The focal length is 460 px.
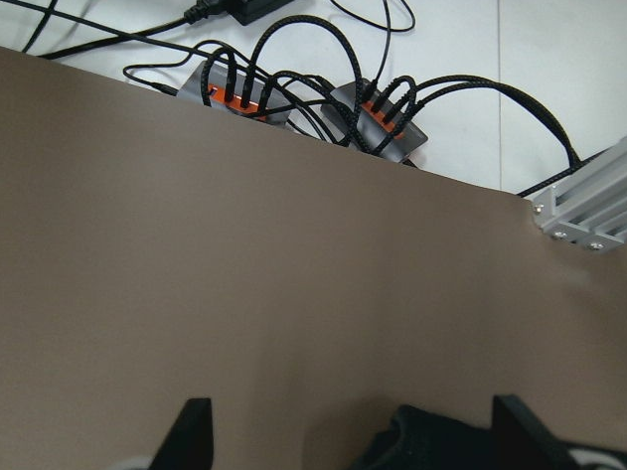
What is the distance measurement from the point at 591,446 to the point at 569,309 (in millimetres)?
97

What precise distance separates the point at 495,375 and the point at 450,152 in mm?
263

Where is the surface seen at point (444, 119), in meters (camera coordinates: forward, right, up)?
(0.515, 0.146, 0.128)

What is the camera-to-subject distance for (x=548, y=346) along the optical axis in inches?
13.02

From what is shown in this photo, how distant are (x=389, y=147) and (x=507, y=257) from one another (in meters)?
0.153

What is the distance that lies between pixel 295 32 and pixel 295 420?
1.360ft

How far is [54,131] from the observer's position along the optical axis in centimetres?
31.9

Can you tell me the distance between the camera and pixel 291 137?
1.156ft

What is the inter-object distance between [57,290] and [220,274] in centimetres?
9.4

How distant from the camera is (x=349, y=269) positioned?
315mm

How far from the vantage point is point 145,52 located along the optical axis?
446mm

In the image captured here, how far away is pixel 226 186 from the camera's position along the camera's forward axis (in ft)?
1.062

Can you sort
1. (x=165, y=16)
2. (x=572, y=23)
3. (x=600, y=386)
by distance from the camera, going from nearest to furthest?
1. (x=600, y=386)
2. (x=165, y=16)
3. (x=572, y=23)

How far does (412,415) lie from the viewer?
28.2cm

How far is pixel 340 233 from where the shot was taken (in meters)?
0.326

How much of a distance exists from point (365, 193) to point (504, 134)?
0.269 m

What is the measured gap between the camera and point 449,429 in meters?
0.283

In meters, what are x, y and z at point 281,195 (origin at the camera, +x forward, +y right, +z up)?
(0.329, -0.023, 0.028)

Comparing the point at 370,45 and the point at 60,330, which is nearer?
the point at 60,330

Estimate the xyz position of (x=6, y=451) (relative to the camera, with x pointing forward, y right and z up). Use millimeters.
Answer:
(228, -153, -108)

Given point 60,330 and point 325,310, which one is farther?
point 325,310

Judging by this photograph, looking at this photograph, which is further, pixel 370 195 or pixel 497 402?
pixel 370 195

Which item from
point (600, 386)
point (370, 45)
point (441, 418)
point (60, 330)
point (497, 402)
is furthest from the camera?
point (370, 45)
